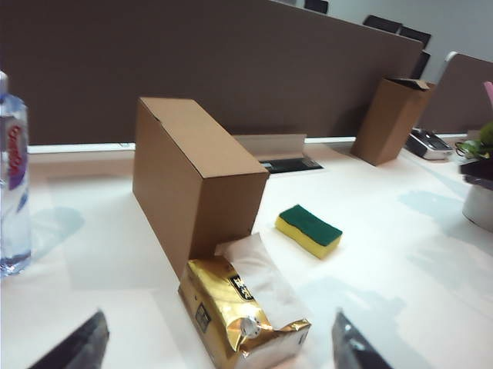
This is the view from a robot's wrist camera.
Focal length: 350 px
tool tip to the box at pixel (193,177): 0.309 metres.
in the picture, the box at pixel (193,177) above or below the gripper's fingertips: Above.
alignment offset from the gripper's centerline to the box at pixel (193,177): 0.061 metres left, then 0.104 metres down.
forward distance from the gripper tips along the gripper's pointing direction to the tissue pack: 0.193 metres.
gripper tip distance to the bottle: 0.349 metres.
